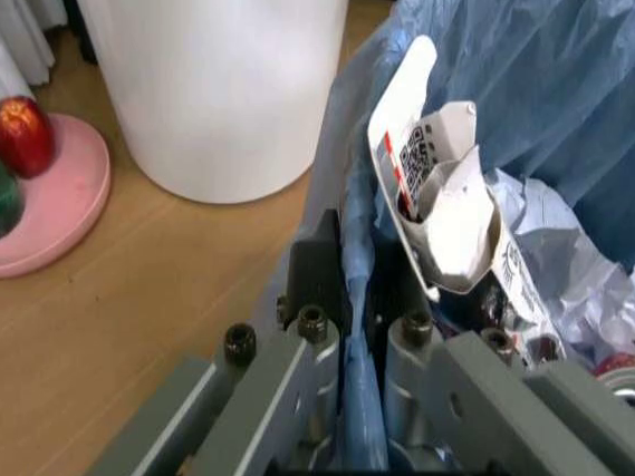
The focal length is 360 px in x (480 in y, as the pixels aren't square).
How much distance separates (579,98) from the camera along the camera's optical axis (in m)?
0.197

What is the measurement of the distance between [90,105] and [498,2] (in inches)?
24.58

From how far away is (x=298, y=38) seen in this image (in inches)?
15.68

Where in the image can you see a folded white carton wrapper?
(440, 201)

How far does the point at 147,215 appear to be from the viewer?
1.650 ft

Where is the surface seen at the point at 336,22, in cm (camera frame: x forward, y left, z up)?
(45.1, -2.5, 20.5)

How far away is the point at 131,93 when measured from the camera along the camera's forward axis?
1.413 feet

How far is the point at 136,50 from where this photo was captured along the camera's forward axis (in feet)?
1.262

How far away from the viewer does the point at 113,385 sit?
39.8 cm

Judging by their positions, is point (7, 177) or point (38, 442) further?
point (7, 177)

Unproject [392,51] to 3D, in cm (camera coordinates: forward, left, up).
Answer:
(13.4, -2.8, 5.2)

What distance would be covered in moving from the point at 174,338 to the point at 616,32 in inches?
17.33

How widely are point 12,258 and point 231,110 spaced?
30.8cm

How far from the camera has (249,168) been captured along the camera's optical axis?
490mm

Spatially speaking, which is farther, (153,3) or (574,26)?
(153,3)

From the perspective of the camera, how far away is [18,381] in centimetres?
38.7

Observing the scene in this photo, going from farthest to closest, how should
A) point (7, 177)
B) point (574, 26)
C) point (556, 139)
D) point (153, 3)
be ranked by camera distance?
point (7, 177) → point (153, 3) → point (556, 139) → point (574, 26)

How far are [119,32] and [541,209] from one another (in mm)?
415
